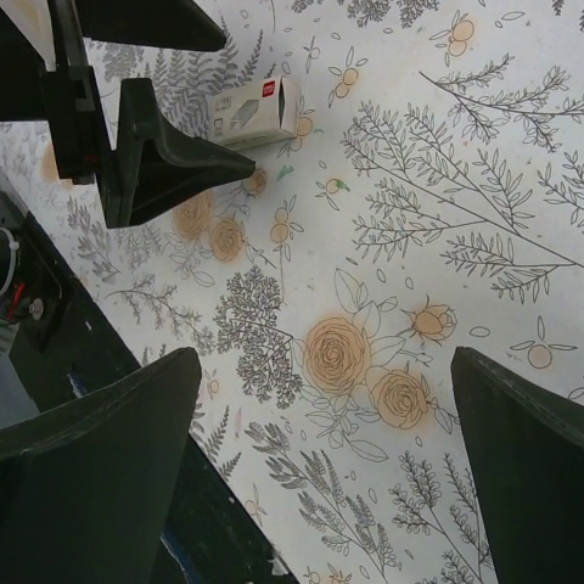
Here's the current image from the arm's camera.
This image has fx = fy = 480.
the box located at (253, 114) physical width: 33 mm
